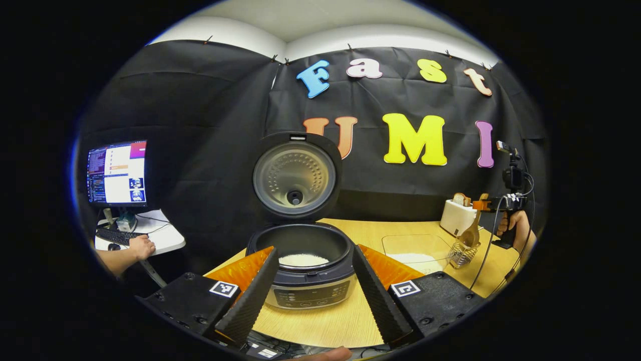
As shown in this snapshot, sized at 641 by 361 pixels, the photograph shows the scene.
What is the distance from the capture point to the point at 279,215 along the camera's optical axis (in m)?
0.375

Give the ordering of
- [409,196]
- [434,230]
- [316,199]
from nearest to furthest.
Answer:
[316,199]
[434,230]
[409,196]

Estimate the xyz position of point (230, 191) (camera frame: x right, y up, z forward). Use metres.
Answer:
(-0.497, -0.066, 0.817)

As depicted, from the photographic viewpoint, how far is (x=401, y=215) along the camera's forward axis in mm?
735

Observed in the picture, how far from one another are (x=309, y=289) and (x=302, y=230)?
198 millimetres

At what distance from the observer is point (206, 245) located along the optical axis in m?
0.695

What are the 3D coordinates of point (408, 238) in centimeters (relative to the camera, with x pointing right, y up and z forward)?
(35.3, -25.2, 51.3)

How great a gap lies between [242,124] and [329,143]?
0.748m

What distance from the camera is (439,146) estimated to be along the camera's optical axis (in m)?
0.590

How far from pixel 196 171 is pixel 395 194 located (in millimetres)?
1029

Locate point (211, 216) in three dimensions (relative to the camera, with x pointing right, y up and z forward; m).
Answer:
(-0.595, -0.224, 0.736)

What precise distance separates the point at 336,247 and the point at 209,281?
29.8 cm

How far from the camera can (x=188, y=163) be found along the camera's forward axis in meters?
0.627

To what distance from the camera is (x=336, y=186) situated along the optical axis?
37.7cm

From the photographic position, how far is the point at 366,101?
0.730 m

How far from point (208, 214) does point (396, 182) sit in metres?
1.006

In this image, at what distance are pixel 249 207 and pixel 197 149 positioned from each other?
19.62 inches

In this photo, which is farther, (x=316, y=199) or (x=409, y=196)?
(x=409, y=196)

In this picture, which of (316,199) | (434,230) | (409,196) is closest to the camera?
(316,199)

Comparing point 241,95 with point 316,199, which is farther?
point 241,95

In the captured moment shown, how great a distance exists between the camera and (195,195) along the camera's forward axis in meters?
0.668

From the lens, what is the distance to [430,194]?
64.4 cm

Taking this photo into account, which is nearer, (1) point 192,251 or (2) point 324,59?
(1) point 192,251
